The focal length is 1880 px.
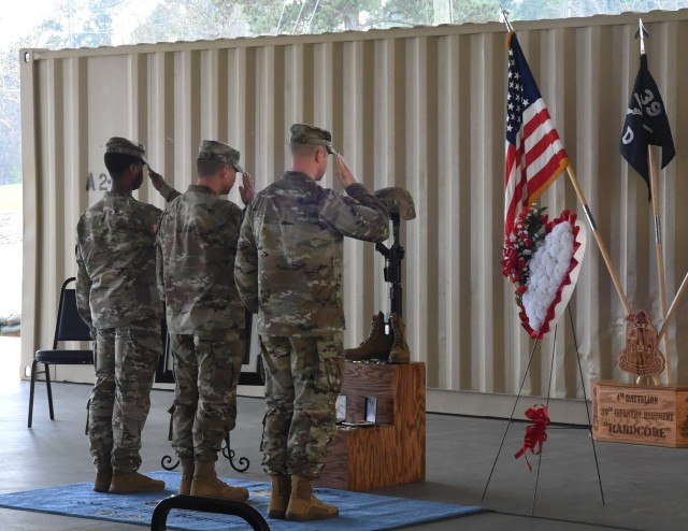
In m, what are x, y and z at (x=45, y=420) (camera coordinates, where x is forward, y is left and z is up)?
(12.93, 2.05, -1.07)

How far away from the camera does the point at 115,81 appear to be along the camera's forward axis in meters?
16.1

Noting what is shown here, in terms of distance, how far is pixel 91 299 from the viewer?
9.10 meters

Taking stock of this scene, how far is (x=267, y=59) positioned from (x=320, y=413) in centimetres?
734

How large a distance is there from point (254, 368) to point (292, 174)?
11.1 ft

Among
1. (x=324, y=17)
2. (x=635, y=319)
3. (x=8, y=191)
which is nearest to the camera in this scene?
(x=635, y=319)

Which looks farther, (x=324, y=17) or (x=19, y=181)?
(x=19, y=181)

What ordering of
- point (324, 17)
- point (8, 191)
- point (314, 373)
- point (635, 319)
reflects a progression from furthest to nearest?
point (8, 191), point (324, 17), point (635, 319), point (314, 373)

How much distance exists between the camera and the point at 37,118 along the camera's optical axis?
1674 centimetres

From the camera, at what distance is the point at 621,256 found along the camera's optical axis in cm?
1265

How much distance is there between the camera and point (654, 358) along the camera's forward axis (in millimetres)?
11793

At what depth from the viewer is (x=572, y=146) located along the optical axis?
12978mm

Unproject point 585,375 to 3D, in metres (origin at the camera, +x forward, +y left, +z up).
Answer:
(12.84, -1.65, -0.75)

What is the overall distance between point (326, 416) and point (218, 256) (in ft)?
3.32

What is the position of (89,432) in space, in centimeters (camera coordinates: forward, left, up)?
(917, 124, -81)

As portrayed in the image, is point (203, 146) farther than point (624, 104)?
No

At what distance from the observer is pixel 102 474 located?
29.9 ft

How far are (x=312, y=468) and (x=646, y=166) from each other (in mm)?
4901

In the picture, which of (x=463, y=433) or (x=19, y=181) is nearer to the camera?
(x=463, y=433)

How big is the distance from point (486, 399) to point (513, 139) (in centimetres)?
205

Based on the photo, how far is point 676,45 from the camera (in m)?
12.4

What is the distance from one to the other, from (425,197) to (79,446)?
3.69 meters

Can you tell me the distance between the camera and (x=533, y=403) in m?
13.1
